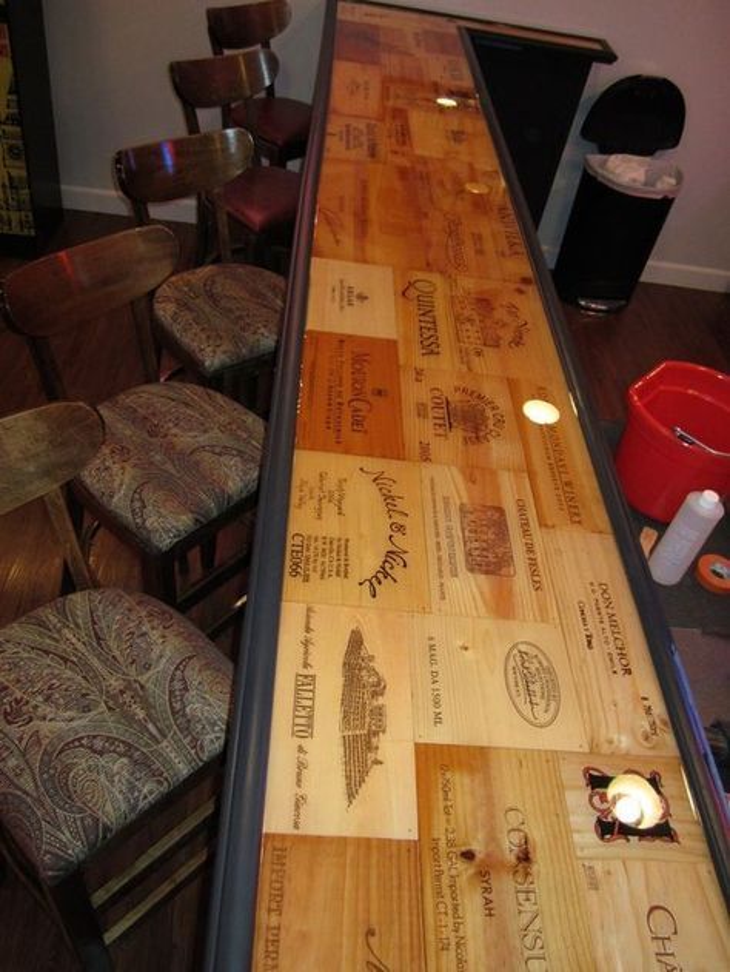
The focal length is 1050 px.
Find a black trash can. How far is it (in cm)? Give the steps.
Location: (621, 191)
Endpoints: (590, 308), (652, 77)
Size in pixels = √((652 − 590)² + (308 − 77)²) = 239 px
True size ≈ 94.6 cm
Depth = focal length × true size ÷ size in pixels = 1050 × 94.6 ÷ 239 = 415.6 cm
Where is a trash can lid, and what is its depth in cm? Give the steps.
Location: (636, 116)
Endpoints: (581, 131), (683, 103)
Size in pixels = √((683 − 581)² + (131 − 103)²) = 106 px
True size ≈ 41.6 cm
Depth = focal length × true size ÷ size in pixels = 1050 × 41.6 ÷ 106 = 412.1 cm
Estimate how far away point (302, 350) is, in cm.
213.7
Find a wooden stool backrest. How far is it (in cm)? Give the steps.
Location: (185, 173)
Endpoints: (117, 179), (250, 164)
Size in pixels = √((250 − 117)² + (179 − 164)²) = 134 px
True size ≈ 33.5 cm
Depth = focal length × true size ÷ size in pixels = 1050 × 33.5 ÷ 134 = 262.5 cm
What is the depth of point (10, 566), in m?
2.87
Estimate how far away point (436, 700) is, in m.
1.67
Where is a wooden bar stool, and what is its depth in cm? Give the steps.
Location: (216, 291)
Endpoints: (176, 140), (259, 412)
Size in pixels = √((259 − 176)² + (412 − 140)²) = 284 px
True size ≈ 73.0 cm
Depth = focal length × true size ÷ size in pixels = 1050 × 73.0 ÷ 284 = 269.9 cm
